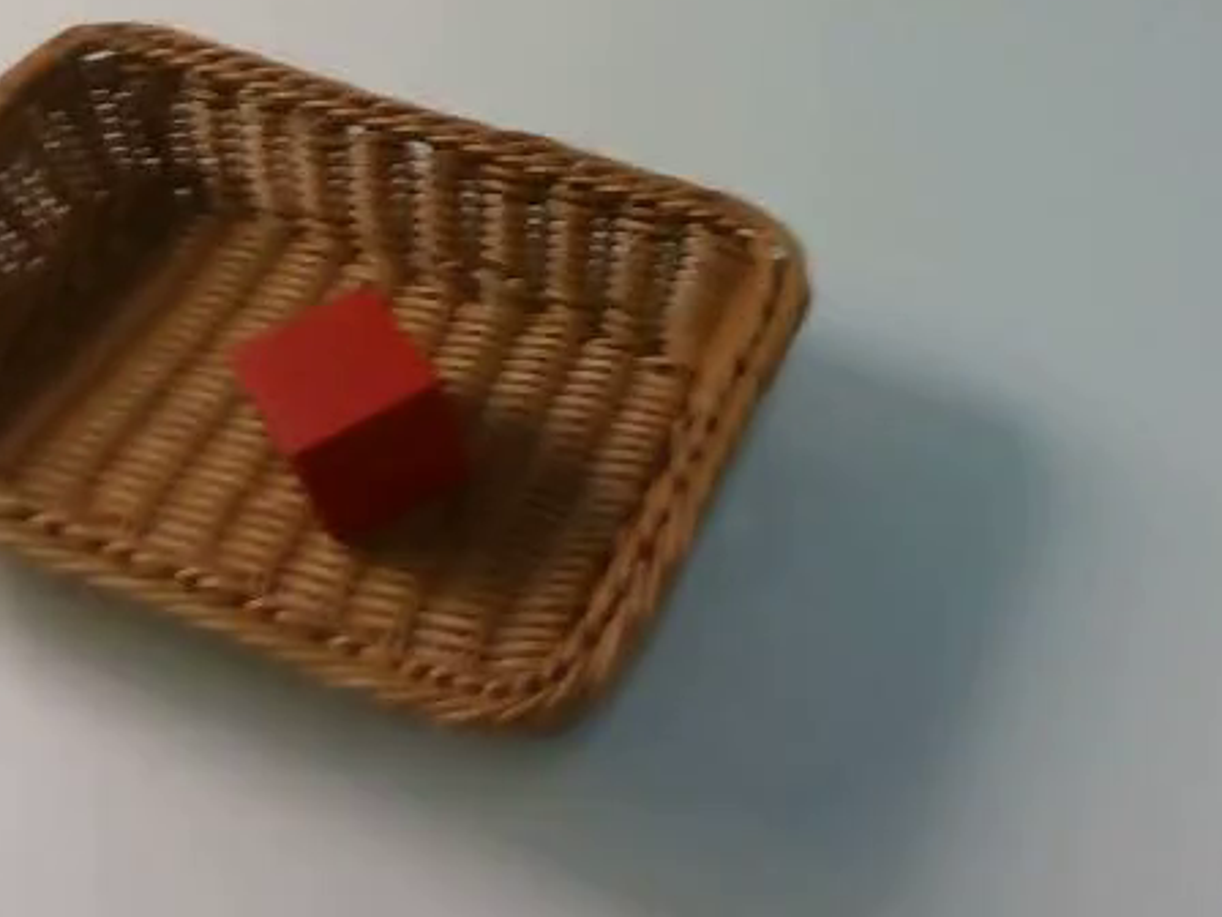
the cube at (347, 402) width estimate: 5.2 centimetres.
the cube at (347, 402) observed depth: 50.5 centimetres.
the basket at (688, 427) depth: 48.9 centimetres.
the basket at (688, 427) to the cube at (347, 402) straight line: 10.5 centimetres.
